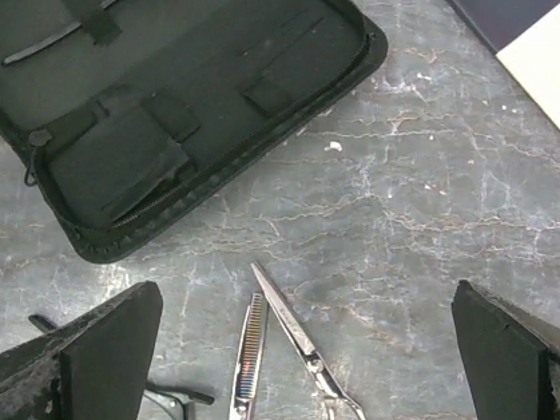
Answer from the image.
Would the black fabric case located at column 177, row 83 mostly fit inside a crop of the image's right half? no
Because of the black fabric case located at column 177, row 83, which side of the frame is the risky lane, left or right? left
